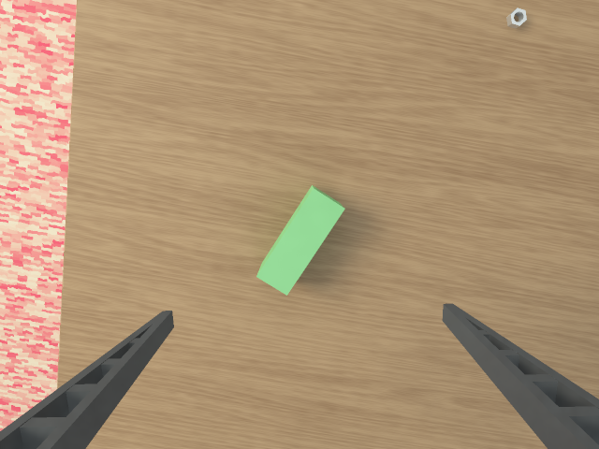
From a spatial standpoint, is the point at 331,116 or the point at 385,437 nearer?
the point at 331,116

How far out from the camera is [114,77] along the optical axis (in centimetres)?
23.9

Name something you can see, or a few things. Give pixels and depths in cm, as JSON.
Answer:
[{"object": "nut", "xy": [520, 16], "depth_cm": 22.8}, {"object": "block", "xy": [299, 239], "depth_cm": 22.5}]

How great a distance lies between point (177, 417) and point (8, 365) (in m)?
1.478

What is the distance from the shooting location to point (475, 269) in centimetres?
26.1

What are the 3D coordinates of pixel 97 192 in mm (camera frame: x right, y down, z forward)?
(-147, -23, 253)

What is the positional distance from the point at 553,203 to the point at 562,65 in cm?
9.5

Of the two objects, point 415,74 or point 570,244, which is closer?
point 415,74

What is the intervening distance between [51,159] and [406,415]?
4.398 ft

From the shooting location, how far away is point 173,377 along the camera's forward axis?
27.8 cm

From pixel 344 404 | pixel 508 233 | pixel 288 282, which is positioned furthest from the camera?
pixel 344 404

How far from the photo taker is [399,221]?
0.836 feet

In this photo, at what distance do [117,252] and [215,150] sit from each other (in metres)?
0.107

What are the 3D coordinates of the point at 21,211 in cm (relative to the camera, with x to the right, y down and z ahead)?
(-96.4, -4.4, 120.7)

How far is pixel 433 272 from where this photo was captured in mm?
262

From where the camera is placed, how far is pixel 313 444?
28.8 centimetres

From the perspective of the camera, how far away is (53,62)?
1121mm

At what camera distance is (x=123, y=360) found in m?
0.101
